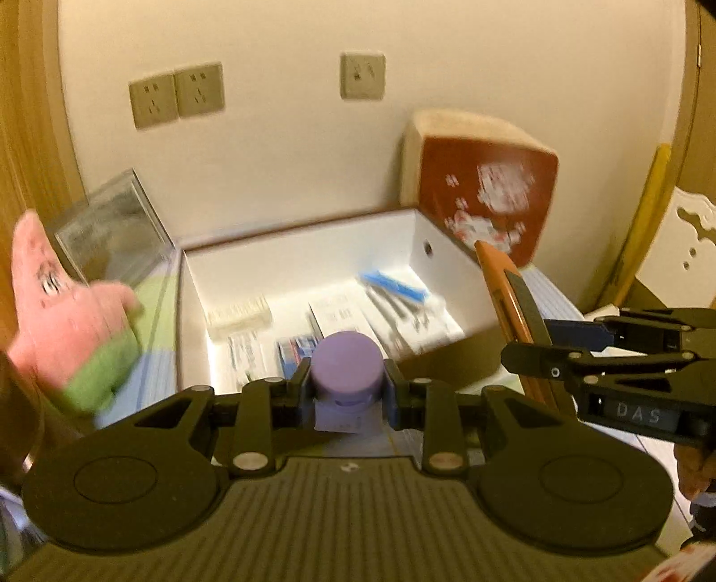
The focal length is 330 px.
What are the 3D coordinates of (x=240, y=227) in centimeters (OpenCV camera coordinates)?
(-22.1, -11.7, 64.6)

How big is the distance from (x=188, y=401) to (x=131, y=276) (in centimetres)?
52.4

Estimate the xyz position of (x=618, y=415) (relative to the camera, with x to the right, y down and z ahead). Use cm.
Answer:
(11.3, 5.5, 9.8)

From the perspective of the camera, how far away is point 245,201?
61.9 cm

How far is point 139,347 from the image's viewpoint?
404mm

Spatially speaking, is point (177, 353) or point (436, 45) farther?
point (436, 45)

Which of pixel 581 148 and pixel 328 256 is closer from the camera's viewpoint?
pixel 328 256

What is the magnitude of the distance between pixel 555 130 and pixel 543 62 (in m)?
0.210

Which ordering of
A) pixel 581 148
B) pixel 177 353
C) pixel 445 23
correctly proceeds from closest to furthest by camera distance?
1. pixel 177 353
2. pixel 445 23
3. pixel 581 148

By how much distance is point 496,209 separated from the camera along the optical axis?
486 mm

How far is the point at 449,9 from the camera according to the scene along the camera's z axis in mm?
479

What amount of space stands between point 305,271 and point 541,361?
37.1 centimetres

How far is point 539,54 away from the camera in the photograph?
58.0cm

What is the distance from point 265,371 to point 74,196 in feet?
1.569

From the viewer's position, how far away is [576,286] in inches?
50.42

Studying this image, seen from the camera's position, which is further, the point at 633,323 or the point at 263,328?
the point at 263,328

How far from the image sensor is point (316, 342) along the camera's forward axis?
1.270 feet

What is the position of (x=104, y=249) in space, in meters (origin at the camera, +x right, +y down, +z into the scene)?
(-0.401, -0.058, 0.437)

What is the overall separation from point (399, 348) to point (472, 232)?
0.244m

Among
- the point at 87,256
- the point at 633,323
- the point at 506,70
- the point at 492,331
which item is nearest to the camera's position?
the point at 633,323

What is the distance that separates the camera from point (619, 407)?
0.322 ft

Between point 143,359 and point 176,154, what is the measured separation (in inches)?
14.35

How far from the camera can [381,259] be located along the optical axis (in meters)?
0.523
